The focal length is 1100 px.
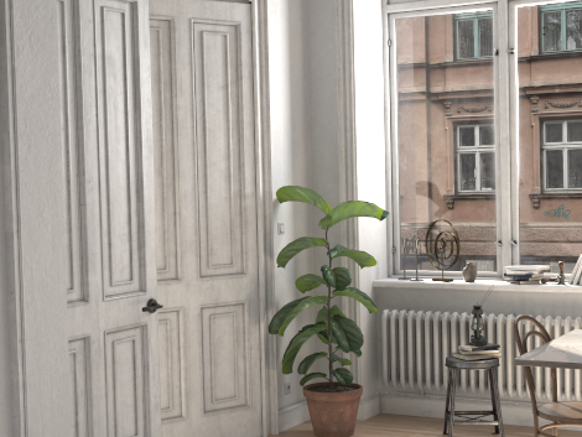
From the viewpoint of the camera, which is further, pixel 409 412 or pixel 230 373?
pixel 409 412

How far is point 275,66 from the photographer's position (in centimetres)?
728

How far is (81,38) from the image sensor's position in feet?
18.4

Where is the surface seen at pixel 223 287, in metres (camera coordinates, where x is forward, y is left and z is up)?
(6.94, 0.43, -0.44)

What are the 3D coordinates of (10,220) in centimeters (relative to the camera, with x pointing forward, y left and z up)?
(509, 130, -1)

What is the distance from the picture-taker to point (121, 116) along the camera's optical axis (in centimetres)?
593

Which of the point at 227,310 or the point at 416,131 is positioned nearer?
the point at 227,310

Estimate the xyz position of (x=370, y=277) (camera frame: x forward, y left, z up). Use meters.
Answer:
(7.70, -0.56, -0.42)

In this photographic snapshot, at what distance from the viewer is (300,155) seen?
24.8 feet

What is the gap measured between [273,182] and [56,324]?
7.38ft

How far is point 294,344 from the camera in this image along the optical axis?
7.09 m

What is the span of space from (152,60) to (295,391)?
247 cm

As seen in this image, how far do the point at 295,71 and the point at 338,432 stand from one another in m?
2.45

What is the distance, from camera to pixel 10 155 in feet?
16.6

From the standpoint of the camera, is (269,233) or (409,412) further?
(409,412)

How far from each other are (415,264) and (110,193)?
2802mm

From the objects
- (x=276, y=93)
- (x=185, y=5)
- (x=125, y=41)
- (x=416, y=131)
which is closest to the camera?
(x=125, y=41)

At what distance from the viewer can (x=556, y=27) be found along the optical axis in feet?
24.0

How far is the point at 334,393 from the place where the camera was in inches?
274

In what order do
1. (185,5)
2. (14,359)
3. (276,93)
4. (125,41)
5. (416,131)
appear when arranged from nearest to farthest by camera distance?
(14,359)
(125,41)
(185,5)
(276,93)
(416,131)

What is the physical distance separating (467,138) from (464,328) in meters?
1.34

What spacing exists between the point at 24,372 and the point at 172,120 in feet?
6.87

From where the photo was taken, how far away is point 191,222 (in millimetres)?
6784
